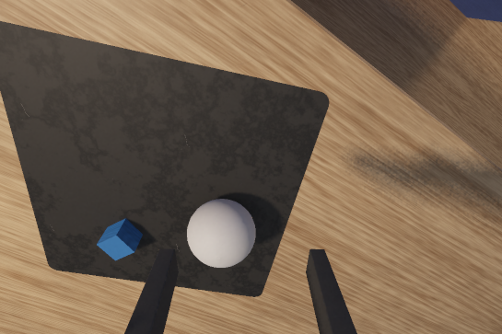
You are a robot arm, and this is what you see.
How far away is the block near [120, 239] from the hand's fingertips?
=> ~24.8 centimeters
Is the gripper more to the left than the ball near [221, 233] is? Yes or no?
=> No
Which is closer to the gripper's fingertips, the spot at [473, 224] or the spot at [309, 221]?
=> The spot at [309, 221]
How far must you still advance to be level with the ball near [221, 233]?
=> ~12.2 centimeters
